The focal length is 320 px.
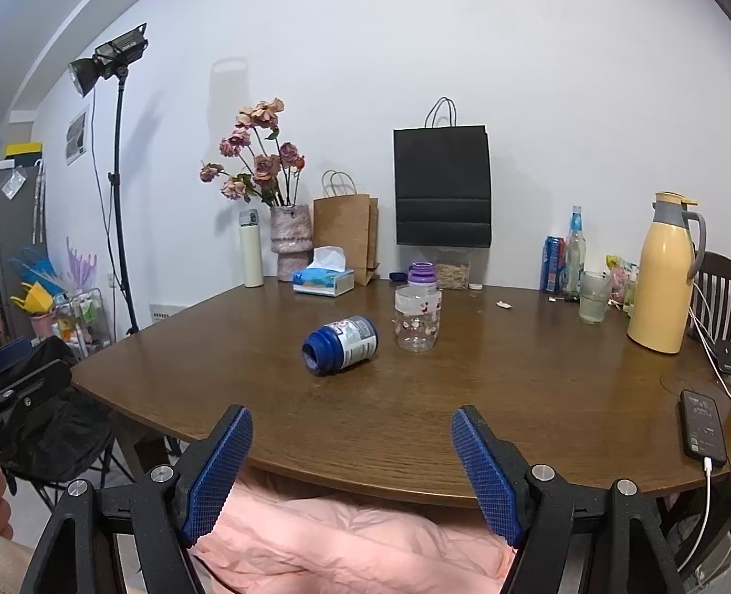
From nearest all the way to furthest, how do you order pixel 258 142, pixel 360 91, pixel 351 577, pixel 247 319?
1. pixel 351 577
2. pixel 247 319
3. pixel 360 91
4. pixel 258 142

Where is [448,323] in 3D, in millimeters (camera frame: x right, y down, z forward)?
(162, 51, 612)

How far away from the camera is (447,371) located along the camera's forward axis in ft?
1.420

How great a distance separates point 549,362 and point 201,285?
1284mm

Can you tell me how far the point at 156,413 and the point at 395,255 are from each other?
0.812 meters

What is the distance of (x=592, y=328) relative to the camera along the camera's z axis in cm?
56.9

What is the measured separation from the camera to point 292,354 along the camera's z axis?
49.4cm

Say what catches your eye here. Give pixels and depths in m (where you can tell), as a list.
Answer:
- glass (593,289)
- blue bottle (339,343): 0.414 m
- yellow thermos (665,274)
- brown table (515,385): 0.383 m
- purple jar (422,274): 0.670 m
- cable (708,466)

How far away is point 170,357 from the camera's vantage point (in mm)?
477

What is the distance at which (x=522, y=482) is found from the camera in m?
0.067

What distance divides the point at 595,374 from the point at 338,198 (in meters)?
0.812

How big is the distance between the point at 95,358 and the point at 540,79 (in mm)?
1342

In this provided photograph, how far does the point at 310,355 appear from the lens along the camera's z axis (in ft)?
1.405

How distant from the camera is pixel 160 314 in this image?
137.5cm

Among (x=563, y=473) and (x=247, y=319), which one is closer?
(x=563, y=473)

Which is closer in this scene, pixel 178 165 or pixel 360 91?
pixel 360 91

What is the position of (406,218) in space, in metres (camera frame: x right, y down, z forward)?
(0.111, -0.210, 0.845)

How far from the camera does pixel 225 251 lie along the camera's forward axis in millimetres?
1170
